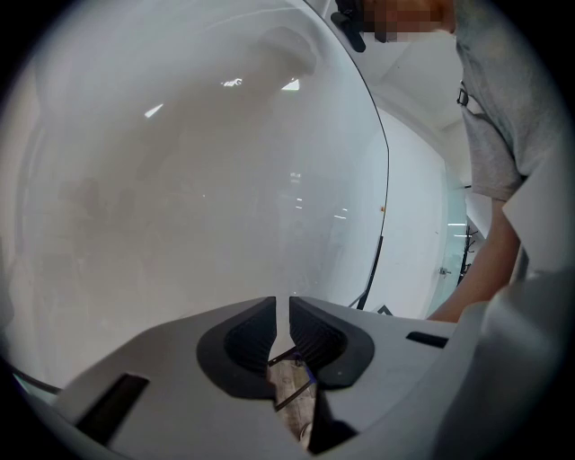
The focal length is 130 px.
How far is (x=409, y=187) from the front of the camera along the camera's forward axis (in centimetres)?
98.9

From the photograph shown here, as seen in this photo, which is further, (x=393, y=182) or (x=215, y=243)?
(x=393, y=182)

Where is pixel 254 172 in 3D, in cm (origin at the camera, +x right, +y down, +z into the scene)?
(-3.8, -7.2, 15.7)

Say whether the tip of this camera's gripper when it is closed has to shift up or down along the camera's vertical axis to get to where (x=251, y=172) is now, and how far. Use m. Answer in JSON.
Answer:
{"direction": "up", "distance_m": 0.124}

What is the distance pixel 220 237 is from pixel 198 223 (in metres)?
0.029

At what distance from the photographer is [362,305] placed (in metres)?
0.696

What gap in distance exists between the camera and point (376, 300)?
98.0 centimetres

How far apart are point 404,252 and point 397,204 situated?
451 millimetres

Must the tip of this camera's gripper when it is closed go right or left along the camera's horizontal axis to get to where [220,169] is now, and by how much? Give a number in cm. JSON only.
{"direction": "left", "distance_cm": 7.7}

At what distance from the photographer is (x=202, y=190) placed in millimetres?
122

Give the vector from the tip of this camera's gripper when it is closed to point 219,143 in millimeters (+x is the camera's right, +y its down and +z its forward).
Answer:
(-79, -147, 12)

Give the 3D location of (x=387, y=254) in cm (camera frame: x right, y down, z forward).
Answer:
(85.8, 20.4, 97.6)

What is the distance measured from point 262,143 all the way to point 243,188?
0.066 meters

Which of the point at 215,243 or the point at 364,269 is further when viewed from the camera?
the point at 364,269

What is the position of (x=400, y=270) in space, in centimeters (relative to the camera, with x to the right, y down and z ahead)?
(105.2, 37.2, 100.1)

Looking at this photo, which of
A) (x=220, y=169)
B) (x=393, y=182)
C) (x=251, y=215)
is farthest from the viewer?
(x=393, y=182)

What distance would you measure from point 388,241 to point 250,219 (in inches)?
47.86

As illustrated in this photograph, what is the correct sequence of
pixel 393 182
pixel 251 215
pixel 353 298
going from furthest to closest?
1. pixel 393 182
2. pixel 353 298
3. pixel 251 215

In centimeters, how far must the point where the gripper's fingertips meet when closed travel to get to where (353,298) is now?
53.8

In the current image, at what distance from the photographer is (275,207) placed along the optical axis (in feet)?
0.615

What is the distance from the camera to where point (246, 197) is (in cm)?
15.7

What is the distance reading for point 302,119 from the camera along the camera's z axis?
188mm

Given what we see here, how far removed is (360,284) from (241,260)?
1.936ft

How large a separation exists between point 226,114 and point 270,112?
0.065 meters

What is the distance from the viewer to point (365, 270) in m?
0.557

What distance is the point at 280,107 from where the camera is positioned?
158mm

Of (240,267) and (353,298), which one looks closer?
(240,267)
